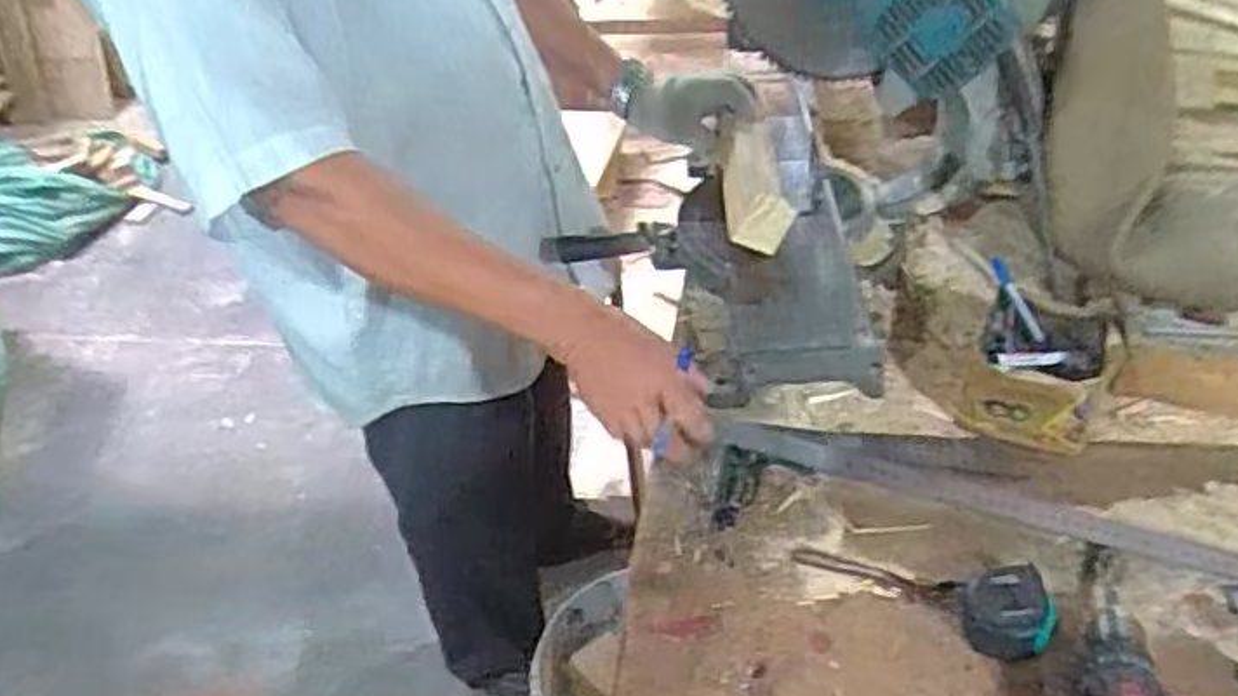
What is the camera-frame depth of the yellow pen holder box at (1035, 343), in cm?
84.0
